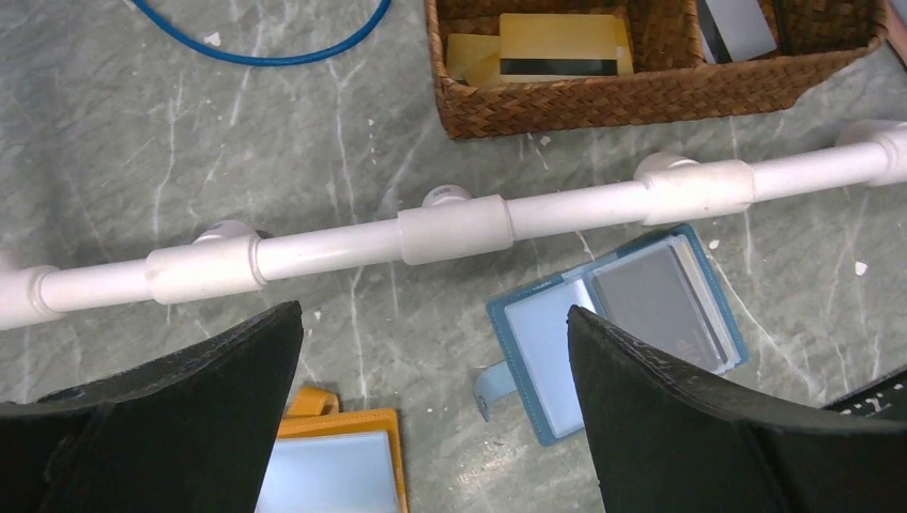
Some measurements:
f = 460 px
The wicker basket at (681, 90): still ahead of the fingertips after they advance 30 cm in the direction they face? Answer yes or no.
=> No.
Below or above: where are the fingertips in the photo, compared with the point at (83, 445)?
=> In the photo, the fingertips are above the point at (83, 445).
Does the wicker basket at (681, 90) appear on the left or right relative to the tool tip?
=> Right, as far as I can tell.
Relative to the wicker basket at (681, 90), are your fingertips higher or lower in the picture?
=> The fingertips are lower in the picture.
